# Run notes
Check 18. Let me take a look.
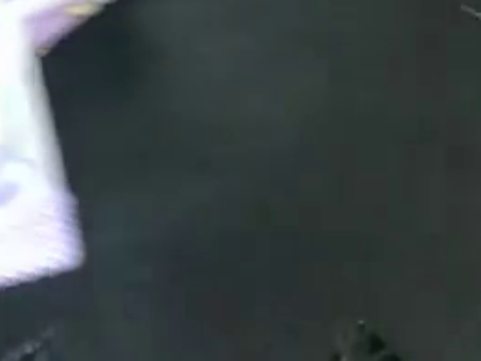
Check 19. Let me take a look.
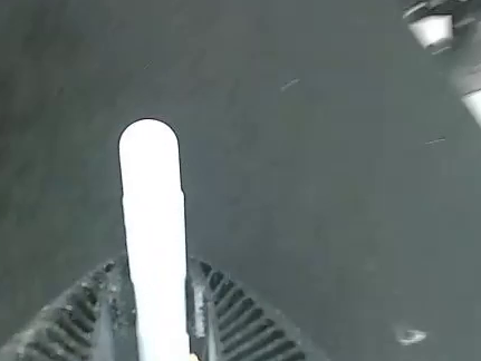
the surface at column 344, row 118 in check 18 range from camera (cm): 18.8
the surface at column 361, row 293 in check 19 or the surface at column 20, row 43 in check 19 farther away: surface at column 361, row 293 in check 19
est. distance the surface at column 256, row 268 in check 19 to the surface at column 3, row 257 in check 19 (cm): 13.8
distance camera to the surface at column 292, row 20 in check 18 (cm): 17.9
